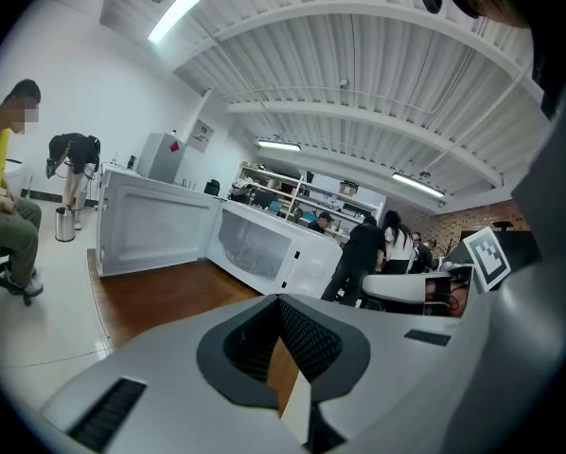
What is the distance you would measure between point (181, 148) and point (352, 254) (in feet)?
9.627

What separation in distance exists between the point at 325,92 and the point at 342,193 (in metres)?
2.197

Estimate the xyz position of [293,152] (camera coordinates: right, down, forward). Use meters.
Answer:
(0.335, -2.278, 4.020)

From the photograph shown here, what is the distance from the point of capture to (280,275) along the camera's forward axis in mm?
415

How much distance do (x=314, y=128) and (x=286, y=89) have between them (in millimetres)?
1146

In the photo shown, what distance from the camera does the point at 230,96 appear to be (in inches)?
90.20

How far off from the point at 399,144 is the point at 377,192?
1854mm

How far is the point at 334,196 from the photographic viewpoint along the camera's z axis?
345.8 cm

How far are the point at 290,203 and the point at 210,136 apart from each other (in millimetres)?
2499

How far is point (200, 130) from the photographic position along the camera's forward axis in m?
2.329

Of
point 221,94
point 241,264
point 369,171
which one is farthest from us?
point 369,171

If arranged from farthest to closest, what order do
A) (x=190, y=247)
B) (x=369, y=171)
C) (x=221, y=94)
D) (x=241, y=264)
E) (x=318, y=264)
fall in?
(x=369, y=171), (x=221, y=94), (x=241, y=264), (x=190, y=247), (x=318, y=264)

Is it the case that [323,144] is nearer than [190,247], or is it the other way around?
[190,247]

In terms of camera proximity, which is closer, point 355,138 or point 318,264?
point 318,264

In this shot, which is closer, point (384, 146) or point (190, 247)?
point (190, 247)

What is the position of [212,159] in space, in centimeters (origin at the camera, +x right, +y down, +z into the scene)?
(-165.5, -157.2, 294.6)

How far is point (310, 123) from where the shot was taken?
2626 mm

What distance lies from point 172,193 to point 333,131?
131.15 inches

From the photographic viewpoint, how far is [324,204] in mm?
3604

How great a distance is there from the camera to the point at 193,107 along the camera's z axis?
6.758ft

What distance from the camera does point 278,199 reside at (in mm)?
3882

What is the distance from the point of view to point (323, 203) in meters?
3.626

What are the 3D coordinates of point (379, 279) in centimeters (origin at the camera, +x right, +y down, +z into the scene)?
(11.0, 6.1, 14.2)
